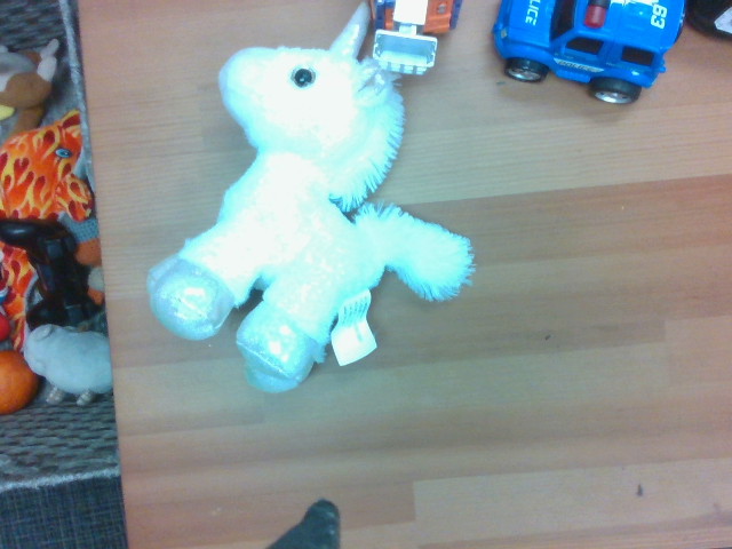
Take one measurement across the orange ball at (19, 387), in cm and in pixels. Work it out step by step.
Physical size ≈ 7.2 cm
Edges: (19, 352), (19, 410)
Apparent size = 410 − 352 = 58 px
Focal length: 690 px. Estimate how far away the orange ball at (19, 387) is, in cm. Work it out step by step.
Depth = focal length × physical size ÷ apparent size = 690 × 7.2 ÷ 58 = 85.7 cm
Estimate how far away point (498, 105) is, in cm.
45.2
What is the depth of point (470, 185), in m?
0.451
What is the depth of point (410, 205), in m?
0.450
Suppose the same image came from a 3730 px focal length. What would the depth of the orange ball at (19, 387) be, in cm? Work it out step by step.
Depth = focal length × physical size ÷ apparent size = 3730 × 7.2 ÷ 58 = 463.0 cm
